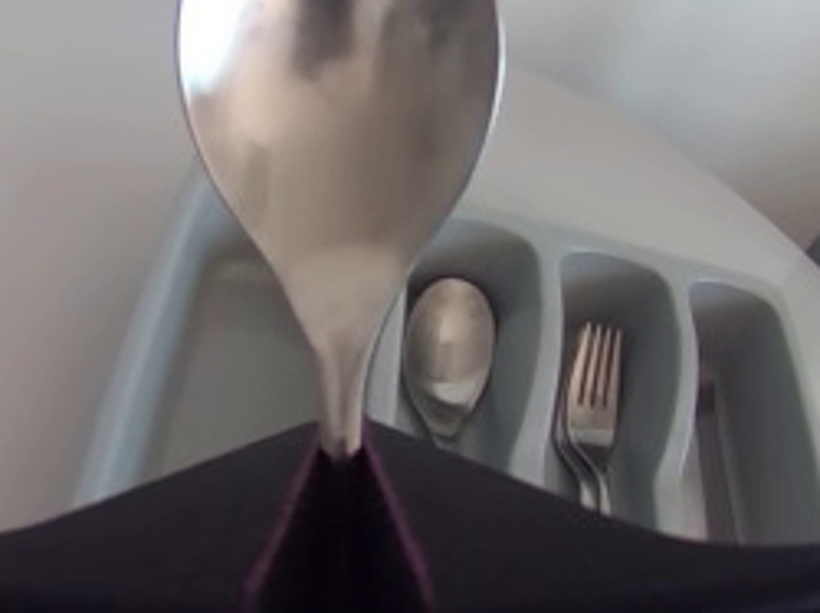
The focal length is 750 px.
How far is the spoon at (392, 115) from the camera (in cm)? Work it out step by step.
True size ≈ 3.7 cm
Endpoints: (221, 189), (501, 69)
Apparent size = √((501 − 221)² + (189 − 69)²) = 305 px
Depth = focal length × true size / apparent size = 750 × 3.7 / 305 = 9.1 cm
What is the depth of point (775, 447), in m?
0.289
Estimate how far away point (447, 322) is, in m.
0.311
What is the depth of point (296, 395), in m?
0.301
